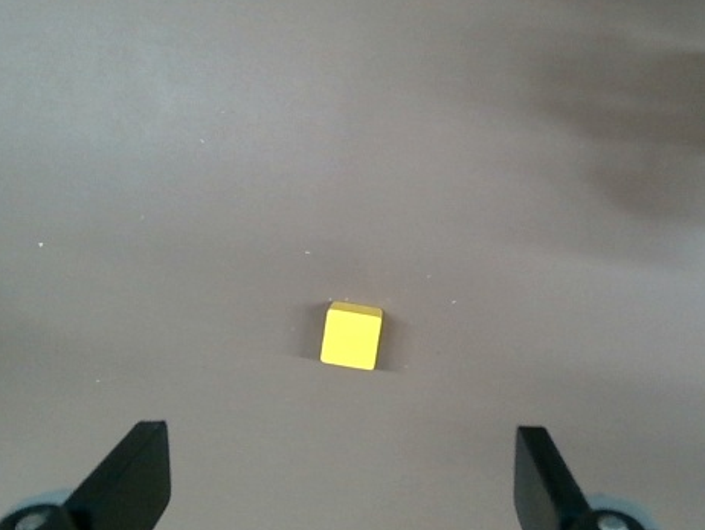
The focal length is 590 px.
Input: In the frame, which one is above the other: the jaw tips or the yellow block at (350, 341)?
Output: the yellow block at (350, 341)
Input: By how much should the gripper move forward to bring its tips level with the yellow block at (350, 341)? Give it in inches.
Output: approx. 14.3 inches
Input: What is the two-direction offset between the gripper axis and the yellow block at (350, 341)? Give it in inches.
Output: left by 0.7 inches; down by 3.5 inches
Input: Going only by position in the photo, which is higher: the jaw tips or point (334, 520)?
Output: the jaw tips
